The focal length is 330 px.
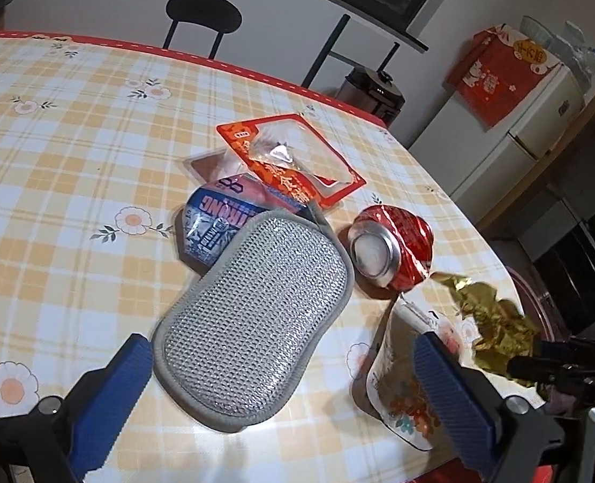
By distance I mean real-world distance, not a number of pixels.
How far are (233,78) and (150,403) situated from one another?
0.506 meters

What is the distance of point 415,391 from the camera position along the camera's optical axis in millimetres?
256

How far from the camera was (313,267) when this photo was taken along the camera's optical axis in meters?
0.239

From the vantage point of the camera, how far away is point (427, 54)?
1.528 m

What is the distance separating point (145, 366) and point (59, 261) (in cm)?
15.5

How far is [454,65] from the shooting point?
1.630 meters

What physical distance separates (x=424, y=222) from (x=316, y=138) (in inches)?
6.36

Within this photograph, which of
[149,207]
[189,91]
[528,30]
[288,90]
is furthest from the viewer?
[528,30]

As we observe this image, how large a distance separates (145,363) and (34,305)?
140 millimetres

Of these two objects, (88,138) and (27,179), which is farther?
(88,138)

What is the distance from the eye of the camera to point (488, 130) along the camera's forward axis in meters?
1.451

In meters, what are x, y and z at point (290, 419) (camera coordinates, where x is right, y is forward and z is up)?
(-0.004, 0.209, -0.125)

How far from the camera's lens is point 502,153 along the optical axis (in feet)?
4.646

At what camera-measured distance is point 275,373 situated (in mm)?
192

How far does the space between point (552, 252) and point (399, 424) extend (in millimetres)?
3453

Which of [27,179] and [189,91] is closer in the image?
[27,179]

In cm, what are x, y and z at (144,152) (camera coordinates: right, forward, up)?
(-15.6, 30.4, 9.2)

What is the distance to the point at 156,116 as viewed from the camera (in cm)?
34.9

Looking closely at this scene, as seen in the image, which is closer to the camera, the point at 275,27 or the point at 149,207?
the point at 149,207

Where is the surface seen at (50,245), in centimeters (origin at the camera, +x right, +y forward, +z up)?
(-18.5, 19.7, -0.2)

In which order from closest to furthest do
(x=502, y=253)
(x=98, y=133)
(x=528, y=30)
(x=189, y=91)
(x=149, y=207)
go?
1. (x=149, y=207)
2. (x=98, y=133)
3. (x=189, y=91)
4. (x=528, y=30)
5. (x=502, y=253)

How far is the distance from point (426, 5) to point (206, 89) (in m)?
1.622

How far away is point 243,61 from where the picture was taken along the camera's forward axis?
51.16 inches
